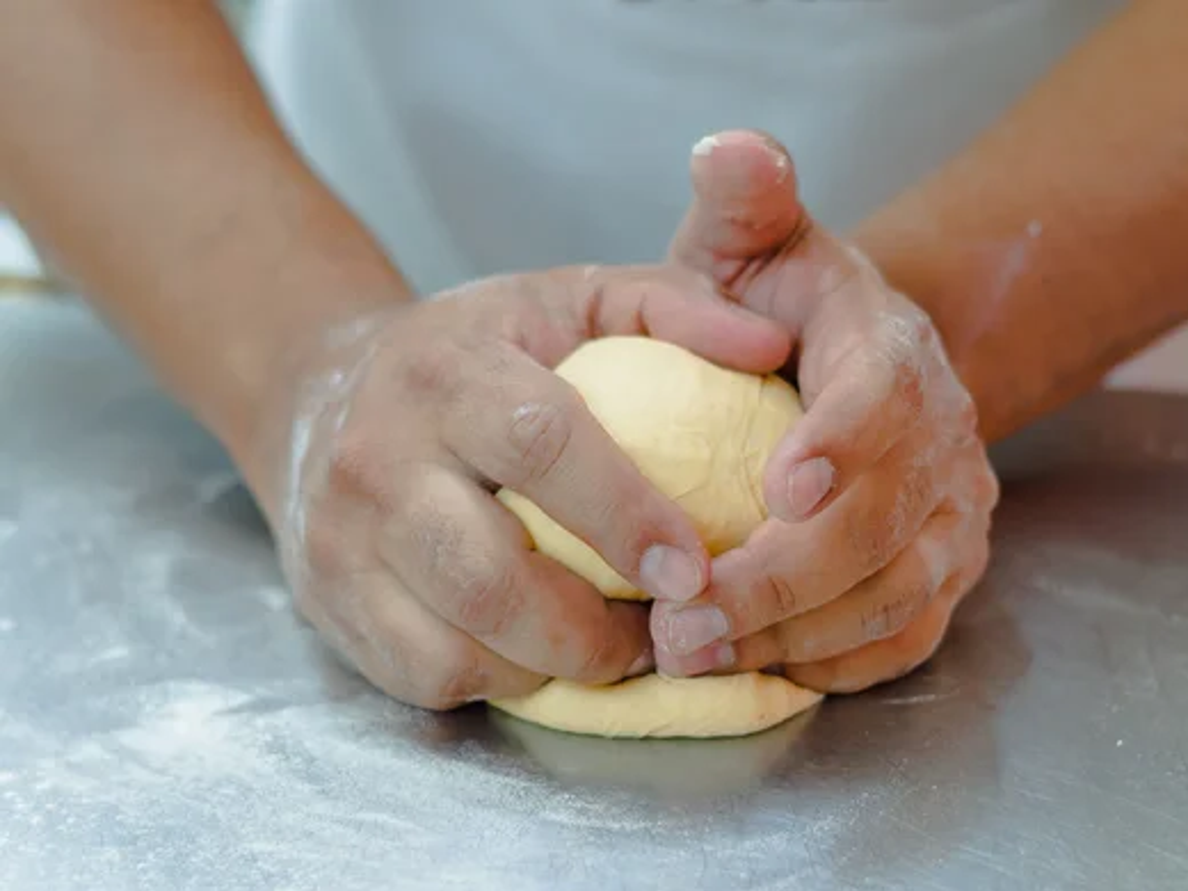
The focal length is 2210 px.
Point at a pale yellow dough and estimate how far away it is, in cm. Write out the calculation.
Position in the image: (720, 499)
Endpoints: (656, 736), (679, 348)
Apparent size = √((679 − 656)² + (736 − 348)²) = 389 px
Real size ≈ 10.5 cm
Distance = focal length × real size ÷ apparent size = 2210 × 10.5 ÷ 389 = 59.7 cm
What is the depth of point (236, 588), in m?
0.662
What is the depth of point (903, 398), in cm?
56.5
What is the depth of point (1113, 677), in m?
0.620
